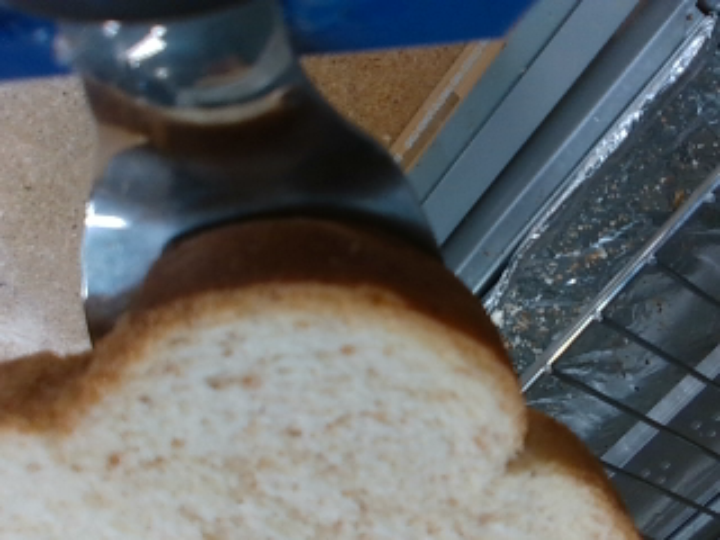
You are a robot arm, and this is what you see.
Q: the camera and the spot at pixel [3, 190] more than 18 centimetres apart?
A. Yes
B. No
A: A. Yes
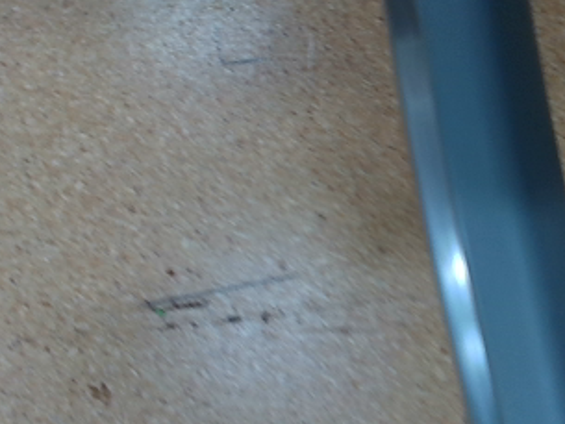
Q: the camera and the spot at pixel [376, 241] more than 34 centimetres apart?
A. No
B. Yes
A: A. No
